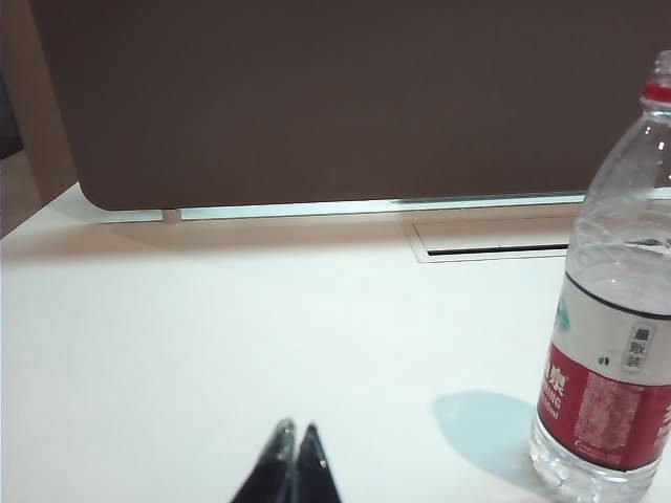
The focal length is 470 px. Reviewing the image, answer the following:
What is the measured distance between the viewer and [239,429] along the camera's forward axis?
318mm

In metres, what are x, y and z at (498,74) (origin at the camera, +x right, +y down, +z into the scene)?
(0.184, -0.212, 0.570)

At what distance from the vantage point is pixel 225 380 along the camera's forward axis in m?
0.36

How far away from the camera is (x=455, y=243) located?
56.6cm

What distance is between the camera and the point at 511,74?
22.46 inches

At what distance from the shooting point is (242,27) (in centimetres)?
52.6

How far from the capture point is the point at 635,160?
19.6cm

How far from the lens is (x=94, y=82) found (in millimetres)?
547

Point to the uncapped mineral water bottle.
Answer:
(613,315)

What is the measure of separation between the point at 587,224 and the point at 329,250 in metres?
0.37

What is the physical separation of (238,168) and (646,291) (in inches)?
19.86

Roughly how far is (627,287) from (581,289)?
0.02m

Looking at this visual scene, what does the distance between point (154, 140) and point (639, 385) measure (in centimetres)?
55.7

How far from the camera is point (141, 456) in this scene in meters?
0.30

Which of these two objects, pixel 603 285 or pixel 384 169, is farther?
pixel 384 169

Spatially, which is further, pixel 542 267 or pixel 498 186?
pixel 498 186

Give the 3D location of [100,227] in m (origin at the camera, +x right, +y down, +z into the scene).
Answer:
(-0.326, -0.033, 0.638)

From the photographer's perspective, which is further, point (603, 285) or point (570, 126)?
point (570, 126)
